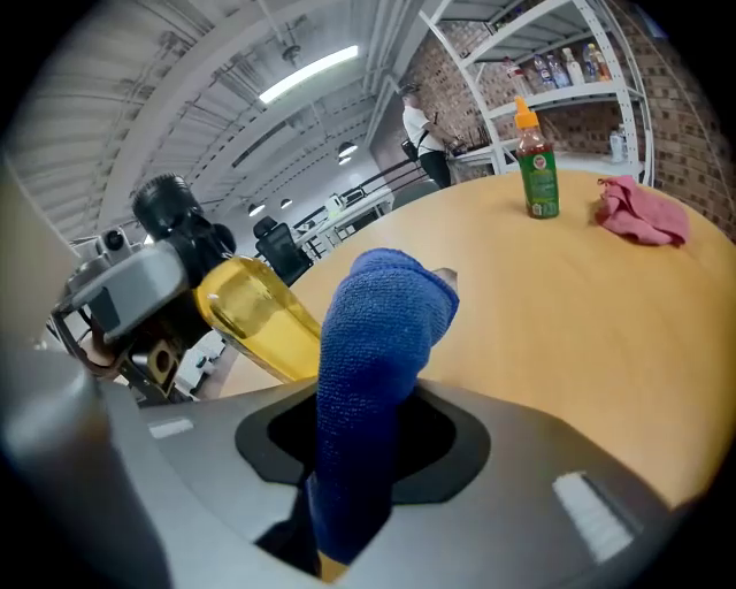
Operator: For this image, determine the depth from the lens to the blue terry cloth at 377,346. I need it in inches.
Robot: 2.5
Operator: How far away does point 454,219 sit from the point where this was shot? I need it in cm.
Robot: 32.6
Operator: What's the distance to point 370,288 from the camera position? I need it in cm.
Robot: 6.9
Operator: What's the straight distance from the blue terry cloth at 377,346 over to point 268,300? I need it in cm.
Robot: 7.3
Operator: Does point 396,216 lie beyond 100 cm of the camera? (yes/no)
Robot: No.
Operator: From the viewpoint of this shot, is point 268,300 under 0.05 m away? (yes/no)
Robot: No.
